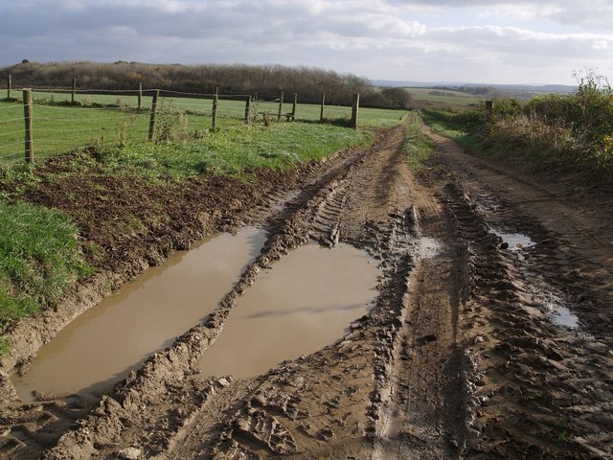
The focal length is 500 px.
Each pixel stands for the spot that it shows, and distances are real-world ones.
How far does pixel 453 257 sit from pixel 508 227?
2415 mm

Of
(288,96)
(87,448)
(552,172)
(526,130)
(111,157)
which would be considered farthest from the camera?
(288,96)

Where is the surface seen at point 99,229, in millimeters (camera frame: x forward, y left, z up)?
(7363, 3050, 7)

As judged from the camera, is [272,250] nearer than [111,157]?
Yes

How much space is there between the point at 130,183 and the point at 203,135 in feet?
23.3

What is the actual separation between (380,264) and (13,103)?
94.9 feet

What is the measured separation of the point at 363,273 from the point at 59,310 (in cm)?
406

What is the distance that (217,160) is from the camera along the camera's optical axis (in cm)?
1259

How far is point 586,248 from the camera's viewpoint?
793 cm

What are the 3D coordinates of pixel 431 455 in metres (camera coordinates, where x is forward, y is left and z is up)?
(3.62, -0.90, -1.63)

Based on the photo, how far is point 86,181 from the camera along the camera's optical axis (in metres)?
9.23

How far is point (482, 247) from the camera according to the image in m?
8.29

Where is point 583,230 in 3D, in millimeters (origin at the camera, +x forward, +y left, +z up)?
(8828, -4890, -8)

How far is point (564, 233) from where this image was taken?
8820 mm

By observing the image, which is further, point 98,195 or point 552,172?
point 552,172

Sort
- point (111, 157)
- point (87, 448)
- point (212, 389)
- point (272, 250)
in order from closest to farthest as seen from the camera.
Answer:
point (87, 448)
point (212, 389)
point (272, 250)
point (111, 157)

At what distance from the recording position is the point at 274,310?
6.20 meters

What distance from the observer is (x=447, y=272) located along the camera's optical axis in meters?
7.24

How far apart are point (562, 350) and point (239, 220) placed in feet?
20.3

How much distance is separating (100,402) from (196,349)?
3.96 ft

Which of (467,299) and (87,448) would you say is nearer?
(87,448)

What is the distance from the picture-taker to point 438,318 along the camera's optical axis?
19.0ft

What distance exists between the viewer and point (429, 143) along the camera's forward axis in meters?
24.5
